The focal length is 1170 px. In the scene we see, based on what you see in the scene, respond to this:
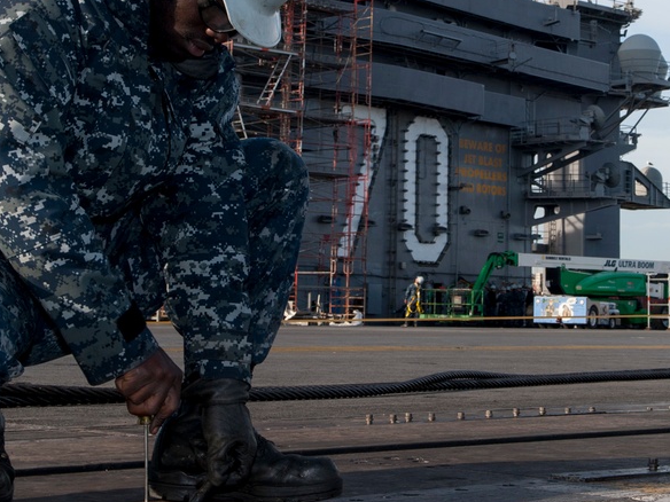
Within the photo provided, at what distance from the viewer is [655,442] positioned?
4.15 metres

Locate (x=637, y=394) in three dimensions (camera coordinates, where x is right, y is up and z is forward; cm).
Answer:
(173, -82, 693)

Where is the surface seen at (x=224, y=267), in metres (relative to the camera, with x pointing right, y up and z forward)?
(-0.27, -0.04, 2.84)

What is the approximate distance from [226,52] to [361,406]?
285 centimetres

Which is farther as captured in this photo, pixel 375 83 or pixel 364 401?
pixel 375 83

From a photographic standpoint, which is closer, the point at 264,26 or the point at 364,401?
the point at 264,26

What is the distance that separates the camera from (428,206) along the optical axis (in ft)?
133

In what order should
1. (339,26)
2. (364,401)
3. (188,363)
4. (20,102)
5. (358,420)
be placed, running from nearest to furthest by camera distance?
1. (20,102)
2. (188,363)
3. (358,420)
4. (364,401)
5. (339,26)

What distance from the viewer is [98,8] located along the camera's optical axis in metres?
2.56

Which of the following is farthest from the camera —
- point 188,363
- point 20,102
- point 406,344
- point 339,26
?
point 339,26

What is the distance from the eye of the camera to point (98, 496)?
8.77 ft

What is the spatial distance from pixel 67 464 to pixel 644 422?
2.65m

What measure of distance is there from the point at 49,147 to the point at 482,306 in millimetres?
36135

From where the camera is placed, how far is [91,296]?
2.33 m

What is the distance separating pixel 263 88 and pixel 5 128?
35.0 m

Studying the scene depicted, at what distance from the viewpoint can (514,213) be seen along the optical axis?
146ft

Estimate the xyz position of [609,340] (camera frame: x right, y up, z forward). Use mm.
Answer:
(4402, -1437, 19289)

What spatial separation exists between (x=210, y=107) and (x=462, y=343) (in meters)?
13.7

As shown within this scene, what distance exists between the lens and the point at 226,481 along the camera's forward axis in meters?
2.48

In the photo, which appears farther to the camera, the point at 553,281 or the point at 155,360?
the point at 553,281

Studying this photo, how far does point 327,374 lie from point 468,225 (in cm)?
3433

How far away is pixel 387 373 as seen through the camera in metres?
8.65

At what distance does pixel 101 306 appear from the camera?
233 cm
